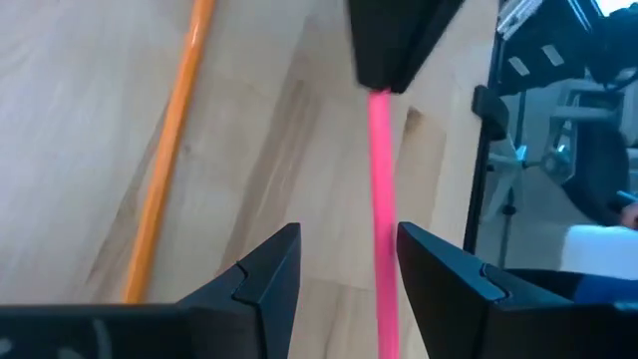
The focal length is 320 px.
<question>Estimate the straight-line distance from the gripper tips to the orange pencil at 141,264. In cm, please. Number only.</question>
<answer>8.6</answer>
